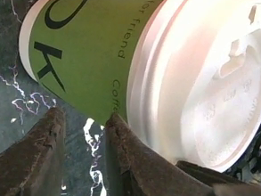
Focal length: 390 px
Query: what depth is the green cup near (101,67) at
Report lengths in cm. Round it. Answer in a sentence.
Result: Judging by eye, the green cup near (101,67) is 16 centimeters from the camera.
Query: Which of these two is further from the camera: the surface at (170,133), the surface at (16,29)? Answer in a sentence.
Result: Looking at the surface at (170,133) and the surface at (16,29), the one further back is the surface at (16,29).
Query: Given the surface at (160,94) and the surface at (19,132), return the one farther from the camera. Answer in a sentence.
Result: Between the surface at (160,94) and the surface at (19,132), the object deeper in the scene is the surface at (19,132).
